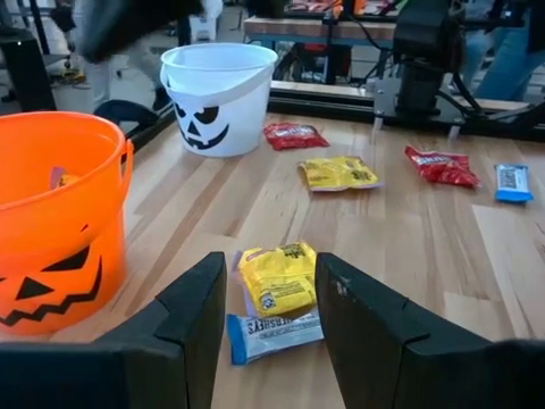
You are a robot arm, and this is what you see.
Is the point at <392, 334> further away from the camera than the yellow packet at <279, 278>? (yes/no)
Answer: No.
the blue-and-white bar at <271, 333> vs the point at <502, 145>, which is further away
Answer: The point at <502, 145>.
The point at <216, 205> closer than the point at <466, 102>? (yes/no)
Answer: Yes.
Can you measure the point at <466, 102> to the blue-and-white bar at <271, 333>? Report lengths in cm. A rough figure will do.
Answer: About 52 centimeters.
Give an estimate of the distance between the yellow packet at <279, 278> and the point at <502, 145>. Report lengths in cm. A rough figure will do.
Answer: About 44 centimeters.
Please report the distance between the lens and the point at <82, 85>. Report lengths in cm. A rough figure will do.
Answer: About 338 centimeters.
